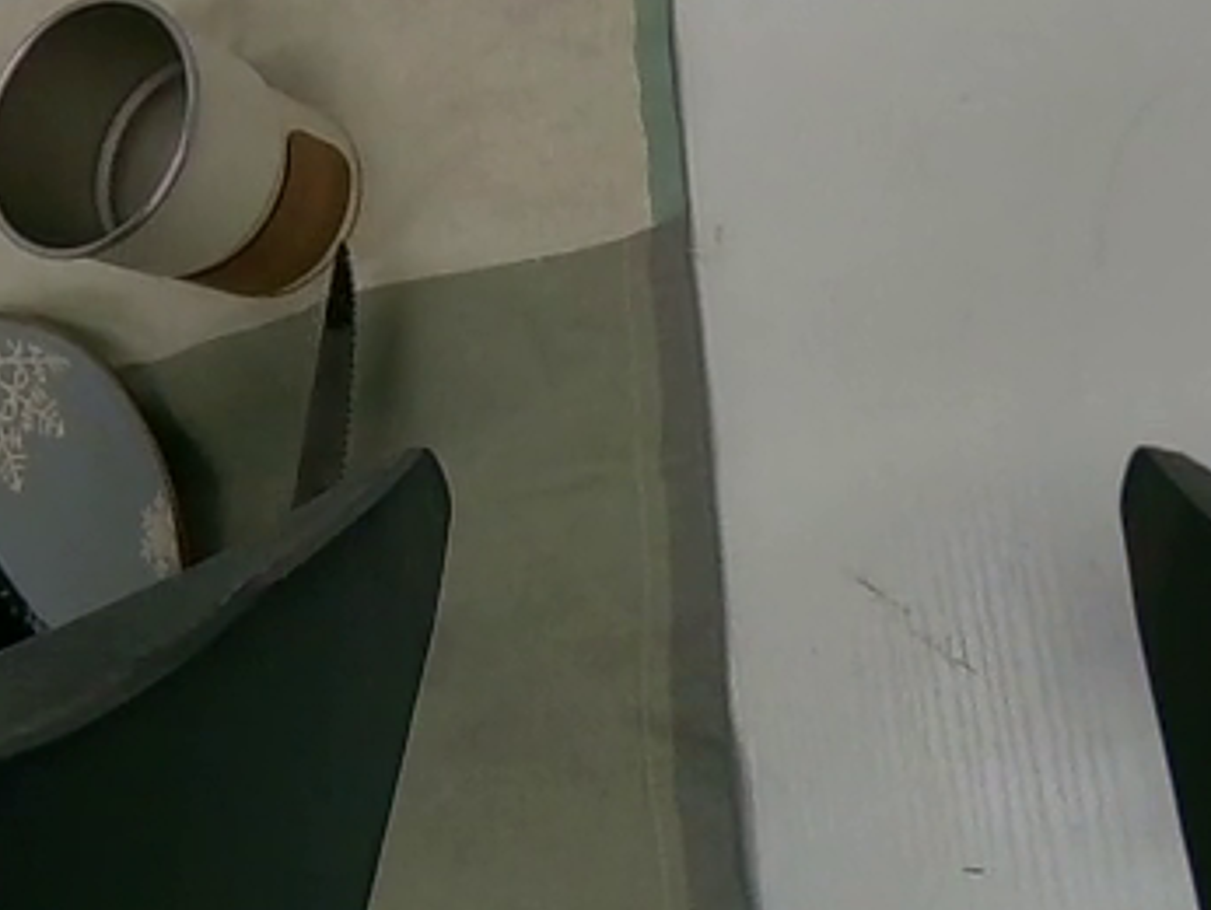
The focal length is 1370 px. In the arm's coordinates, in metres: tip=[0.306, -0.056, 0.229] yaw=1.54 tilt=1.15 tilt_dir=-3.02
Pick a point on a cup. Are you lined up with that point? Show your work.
Cup: pixel (138, 152)
Where the gripper would land if lowered straight down: (1062, 592)
Gap right in the picture ≈ -0.279 m
Gap up in the picture ≈ 0.141 m
Picture right, in the arm's axes = (cos(yaw), sin(yaw)) = (cos(1.54), sin(1.54)) = (0.031, 1.000)
Picture up, in the arm's axes = (-sin(yaw), cos(yaw)) = (-1.000, 0.031)
Move = gap right × picture right + gap up × picture up = -0.279 × (0.031, 1.000) + 0.141 × (-1.000, 0.031) = (-0.150, -0.275) m
Goal = tip + move = (0.306, -0.056) + (-0.150, -0.275) = (0.156, -0.331) m
Length of the move = √((-0.150)² + (-0.275)²) = 0.313 m
Lined up (within 0.02 m)? 0.313 ≥ 0.02, so no
